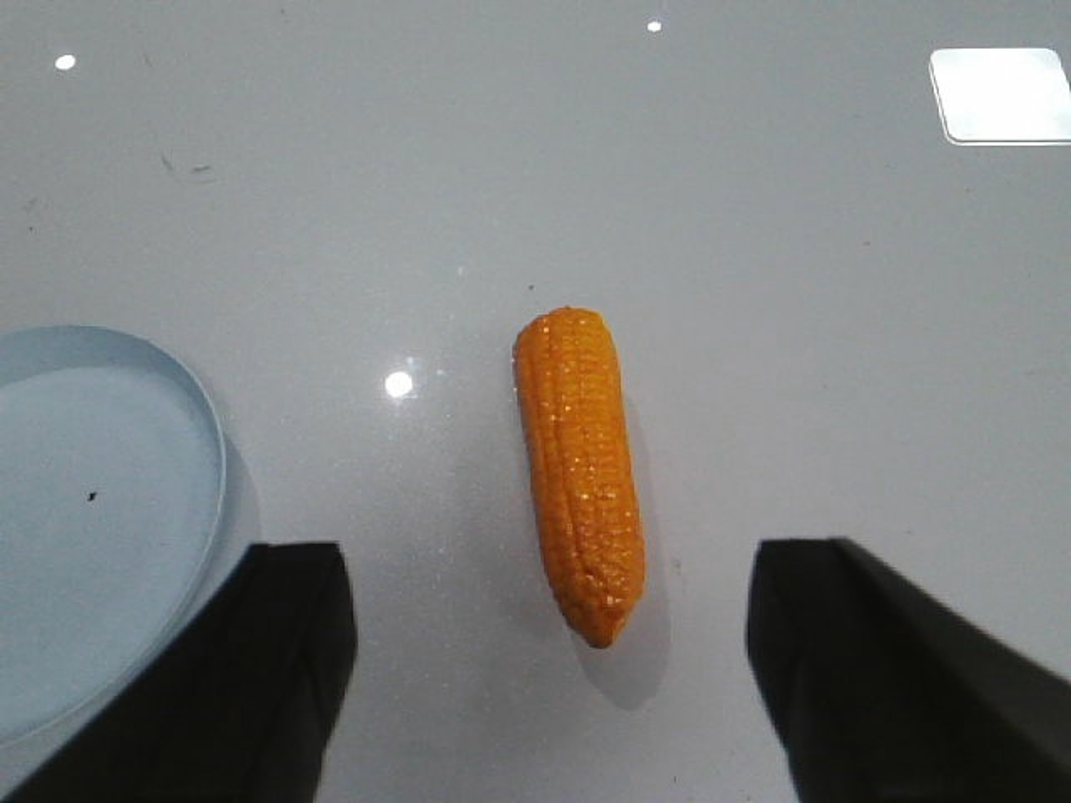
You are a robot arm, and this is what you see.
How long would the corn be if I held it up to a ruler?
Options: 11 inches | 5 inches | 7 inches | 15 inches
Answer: 5 inches
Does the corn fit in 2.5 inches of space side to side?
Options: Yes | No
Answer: Yes
